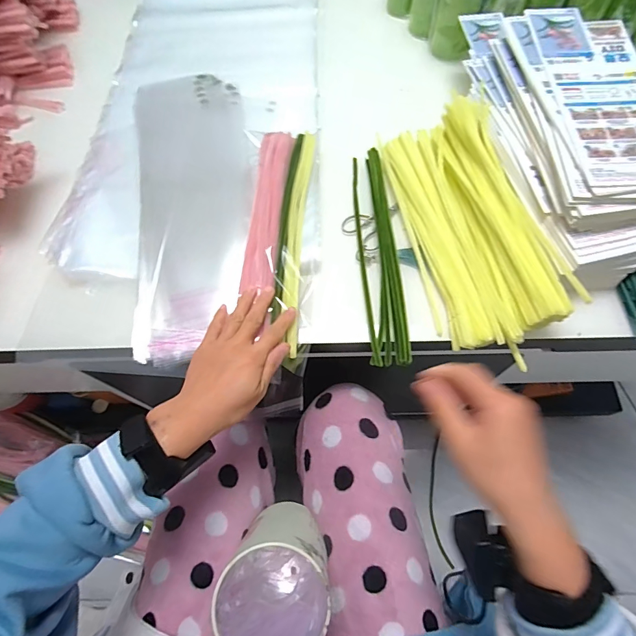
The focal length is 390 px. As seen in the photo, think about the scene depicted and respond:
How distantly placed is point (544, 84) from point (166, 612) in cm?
71.3

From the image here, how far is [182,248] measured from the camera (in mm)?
470

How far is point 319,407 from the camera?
501mm

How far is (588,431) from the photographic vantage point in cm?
90.5

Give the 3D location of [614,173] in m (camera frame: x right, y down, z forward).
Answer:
(0.298, -0.144, 0.385)

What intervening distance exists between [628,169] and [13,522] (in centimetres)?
61.8

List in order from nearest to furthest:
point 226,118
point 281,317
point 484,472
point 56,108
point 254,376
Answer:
point 484,472
point 254,376
point 281,317
point 226,118
point 56,108

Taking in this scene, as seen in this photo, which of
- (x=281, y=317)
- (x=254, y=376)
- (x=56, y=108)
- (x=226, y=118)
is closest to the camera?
(x=254, y=376)

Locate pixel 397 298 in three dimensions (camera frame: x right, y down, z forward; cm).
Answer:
(8.9, -2.1, 43.1)

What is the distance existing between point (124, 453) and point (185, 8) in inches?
31.66

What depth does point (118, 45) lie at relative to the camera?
69.9 centimetres

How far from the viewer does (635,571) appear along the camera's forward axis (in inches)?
31.12

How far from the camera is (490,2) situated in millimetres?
581

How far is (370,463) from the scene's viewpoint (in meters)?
0.447

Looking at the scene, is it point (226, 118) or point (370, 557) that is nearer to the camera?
point (370, 557)

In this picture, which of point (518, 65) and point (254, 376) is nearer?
point (254, 376)

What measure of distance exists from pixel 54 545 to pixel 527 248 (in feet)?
1.621

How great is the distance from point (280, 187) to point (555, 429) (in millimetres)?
889

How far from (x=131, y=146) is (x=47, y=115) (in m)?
0.191

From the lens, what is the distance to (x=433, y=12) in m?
0.620

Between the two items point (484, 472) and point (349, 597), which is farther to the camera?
point (349, 597)

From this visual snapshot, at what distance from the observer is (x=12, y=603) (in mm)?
255

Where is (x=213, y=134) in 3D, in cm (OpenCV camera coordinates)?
(-14.2, -25.0, 54.3)
